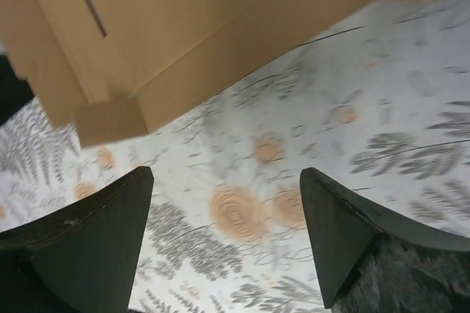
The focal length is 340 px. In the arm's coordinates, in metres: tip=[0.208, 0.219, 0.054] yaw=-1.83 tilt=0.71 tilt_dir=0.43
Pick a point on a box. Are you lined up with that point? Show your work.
Box: pixel (136, 25)
Spot straight below the gripper: (269, 140)
Error right in the image ≈ -0.082 m
Error up in the image ≈ 0.062 m
Image right, in the arm's axes = (cos(yaw), sin(yaw)) = (cos(-1.83), sin(-1.83)) = (-0.256, -0.967)
Image up, in the arm's axes = (-sin(yaw), cos(yaw)) = (0.967, -0.256)
Move = error right · image right + error up · image up = -0.082 · (-0.256, -0.967) + 0.062 · (0.967, -0.256) = (0.081, 0.063) m
New position = tip + move = (0.208, 0.219) + (0.081, 0.063) = (0.289, 0.282) m
Distance to move = √(0.081² + 0.063²) = 0.103 m
Lined up (within 0.02 m)? 0.103 ≥ 0.02, so no
